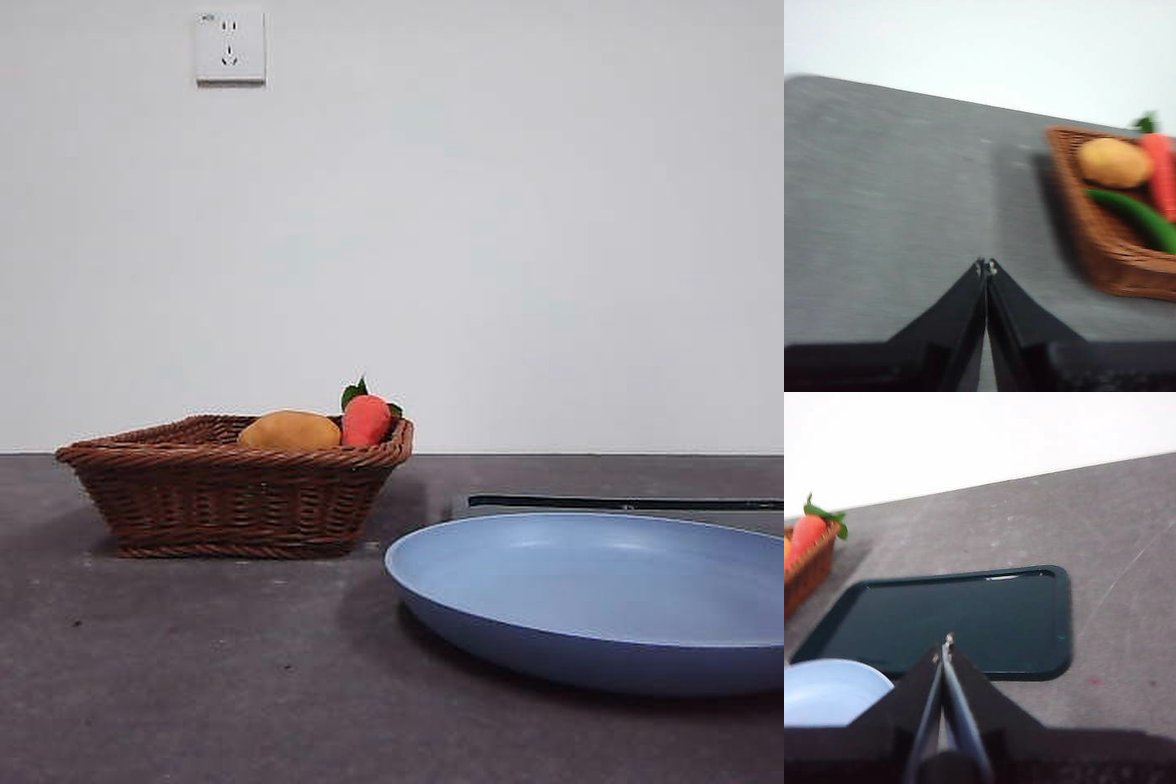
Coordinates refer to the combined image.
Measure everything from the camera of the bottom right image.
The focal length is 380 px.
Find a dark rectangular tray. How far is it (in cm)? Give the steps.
Pixel: (961, 619)
Endpoints: (813, 629), (1071, 622)
Size in pixels = sqrt((1071 - 813)^2 + (629 - 622)^2) = 258 px
True size: about 27.1 cm
Distance = focal length * true size / size in pixels = 380 * 27.1 / 258 = 39.9 cm
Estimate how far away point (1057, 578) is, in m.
0.39
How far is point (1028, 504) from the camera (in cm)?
59.3
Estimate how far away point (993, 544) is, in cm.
50.3
